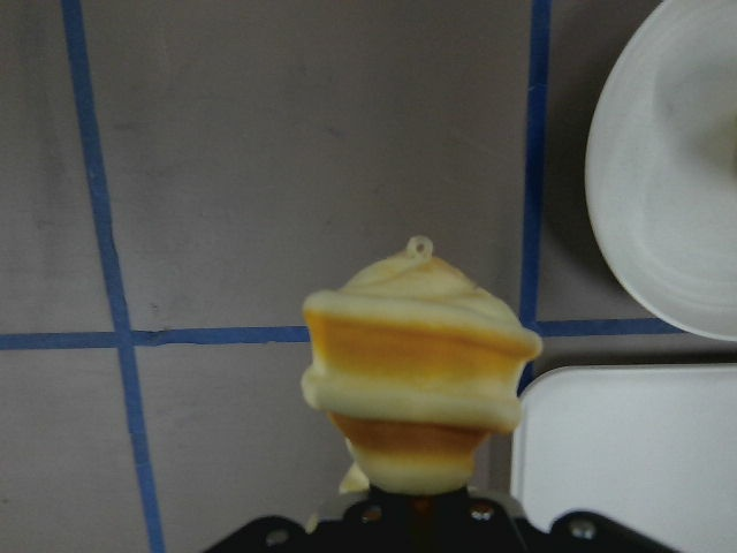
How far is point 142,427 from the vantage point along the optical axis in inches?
13.09

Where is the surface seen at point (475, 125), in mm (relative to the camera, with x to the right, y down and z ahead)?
(56, -81, 288)

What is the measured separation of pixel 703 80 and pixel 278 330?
0.879ft

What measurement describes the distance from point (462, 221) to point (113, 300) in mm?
206

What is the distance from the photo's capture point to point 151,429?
333mm

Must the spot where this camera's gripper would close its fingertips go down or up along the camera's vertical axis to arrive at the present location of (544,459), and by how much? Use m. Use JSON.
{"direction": "down", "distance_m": 0.057}

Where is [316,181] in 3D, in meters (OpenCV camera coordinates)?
(-0.030, -0.052, 0.294)

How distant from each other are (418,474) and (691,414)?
0.280m

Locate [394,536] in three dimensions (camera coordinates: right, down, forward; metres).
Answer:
(0.005, 0.052, 0.106)

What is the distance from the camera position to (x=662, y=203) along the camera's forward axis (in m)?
0.296

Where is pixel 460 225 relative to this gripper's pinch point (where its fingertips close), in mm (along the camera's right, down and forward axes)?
(38, -87, 142)

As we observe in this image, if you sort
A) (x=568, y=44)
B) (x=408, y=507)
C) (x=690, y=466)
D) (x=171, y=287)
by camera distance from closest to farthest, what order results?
(x=408, y=507)
(x=568, y=44)
(x=171, y=287)
(x=690, y=466)

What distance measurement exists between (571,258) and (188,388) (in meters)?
0.240

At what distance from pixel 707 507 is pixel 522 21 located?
0.324 meters

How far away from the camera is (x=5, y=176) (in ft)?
0.952

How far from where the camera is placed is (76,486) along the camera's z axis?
34.3cm

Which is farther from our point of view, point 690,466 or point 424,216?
point 690,466

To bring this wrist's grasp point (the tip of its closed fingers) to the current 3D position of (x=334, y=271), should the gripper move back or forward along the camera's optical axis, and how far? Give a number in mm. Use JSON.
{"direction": "forward", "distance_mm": 148}

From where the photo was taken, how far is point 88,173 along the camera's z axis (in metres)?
0.291

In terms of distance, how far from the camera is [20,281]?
306 millimetres

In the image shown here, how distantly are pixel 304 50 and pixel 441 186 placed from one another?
10.1cm

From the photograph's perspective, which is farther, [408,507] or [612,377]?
[612,377]

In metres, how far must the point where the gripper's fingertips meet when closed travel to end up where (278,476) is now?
0.209

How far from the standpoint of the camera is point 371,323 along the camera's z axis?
0.408 feet

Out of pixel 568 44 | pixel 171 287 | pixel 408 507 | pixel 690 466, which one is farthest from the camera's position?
pixel 690 466

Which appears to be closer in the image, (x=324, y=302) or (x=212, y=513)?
(x=324, y=302)

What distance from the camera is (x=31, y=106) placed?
0.921 feet
